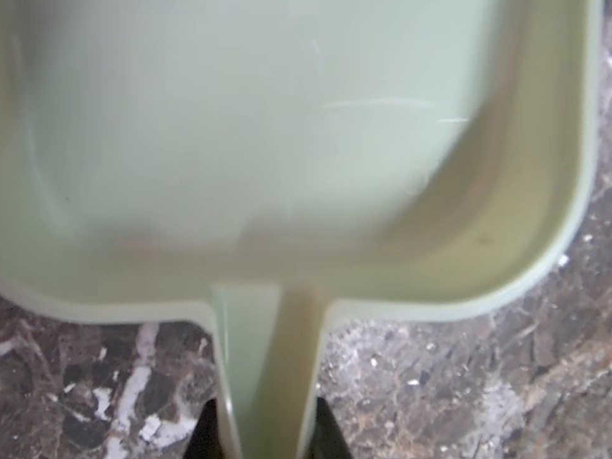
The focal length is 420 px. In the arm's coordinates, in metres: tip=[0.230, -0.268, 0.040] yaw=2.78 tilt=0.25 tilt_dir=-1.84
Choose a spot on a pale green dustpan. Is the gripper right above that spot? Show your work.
Pale green dustpan: pixel (260, 29)
Where the gripper would land: (263, 423)
Gap right in the image ≈ -0.002 m
Gap up in the image ≈ 0.081 m
Image right, in the arm's axes = (cos(yaw), sin(yaw)) = (cos(2.78), sin(2.78)) = (-0.935, 0.354)
Image up, in the arm's axes = (-sin(yaw), cos(yaw)) = (-0.354, -0.935)
Move = gap right · image right + gap up · image up = -0.002 · (-0.935, 0.354) + 0.081 · (-0.354, -0.935) = (-0.027, -0.076) m
Goal = tip + move = (0.230, -0.268) + (-0.027, -0.076) = (0.203, -0.344) m
Distance to move = √((-0.027)² + (-0.076)²) = 0.081 m
Lined up (within 0.02 m)? 0.081 ≥ 0.02, so no
